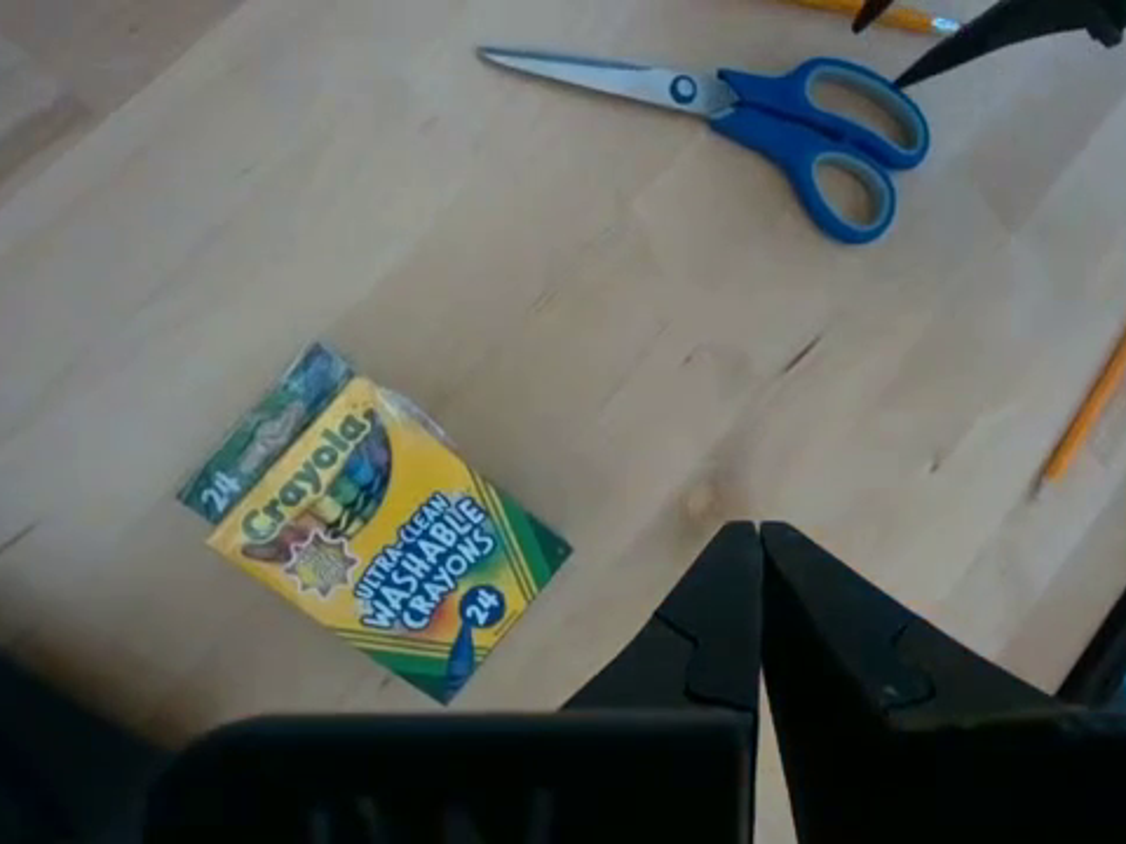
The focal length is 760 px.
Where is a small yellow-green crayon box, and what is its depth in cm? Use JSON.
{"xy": [374, 521], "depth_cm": 25.0}
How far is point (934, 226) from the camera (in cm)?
35.5
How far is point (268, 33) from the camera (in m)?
0.261
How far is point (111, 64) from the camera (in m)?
0.246
